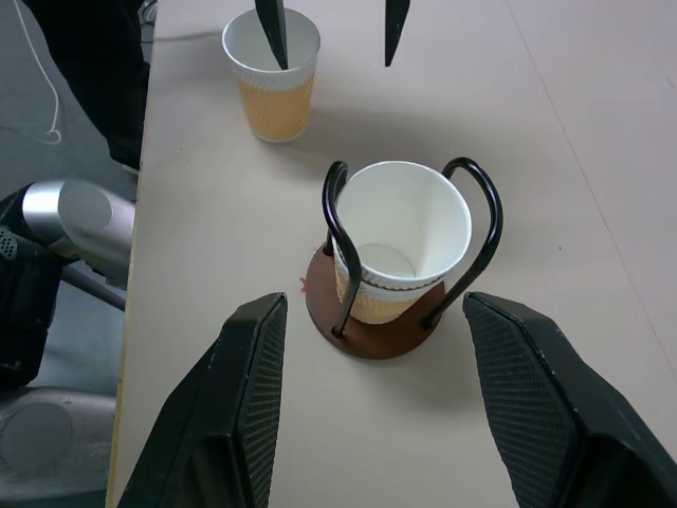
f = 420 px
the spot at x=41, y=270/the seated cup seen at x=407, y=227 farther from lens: the spot at x=41, y=270
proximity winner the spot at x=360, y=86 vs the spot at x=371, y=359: the spot at x=371, y=359
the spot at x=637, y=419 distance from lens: 2.4 in
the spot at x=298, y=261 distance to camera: 12.9 in
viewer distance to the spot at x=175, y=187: 13.7 in
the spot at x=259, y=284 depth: 12.5 in
